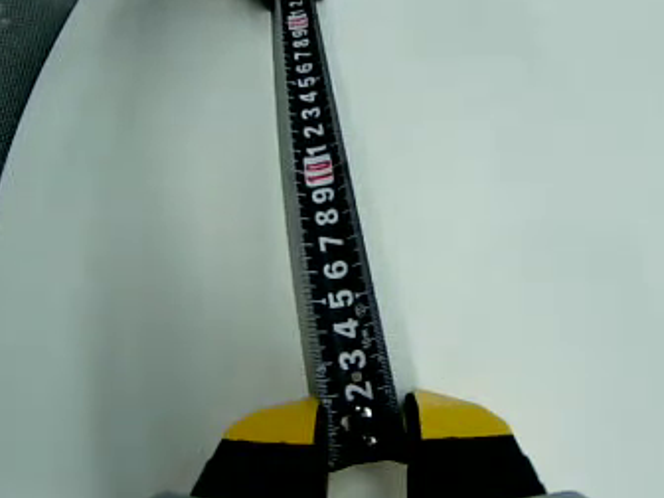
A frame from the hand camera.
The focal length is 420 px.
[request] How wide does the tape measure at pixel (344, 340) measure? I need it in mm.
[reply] Around 23 mm across.
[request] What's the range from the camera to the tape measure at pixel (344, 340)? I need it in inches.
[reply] Close to 4.7 in.
